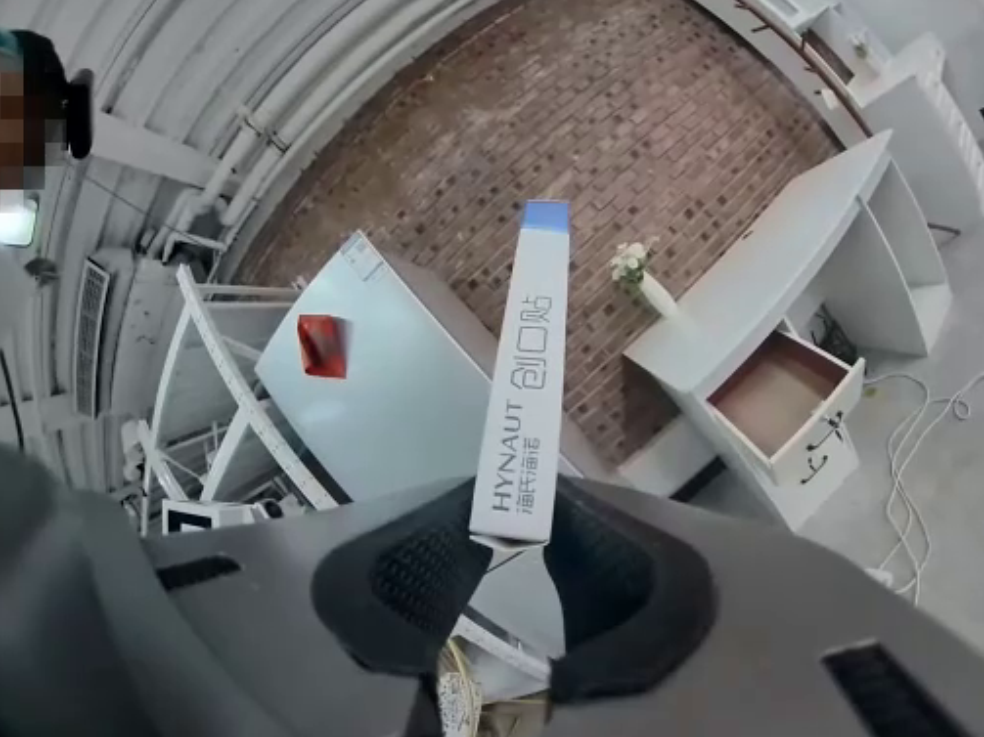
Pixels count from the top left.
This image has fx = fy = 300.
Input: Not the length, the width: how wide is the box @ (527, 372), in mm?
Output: 24
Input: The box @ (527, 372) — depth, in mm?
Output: 100
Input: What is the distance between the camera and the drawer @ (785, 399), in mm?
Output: 611
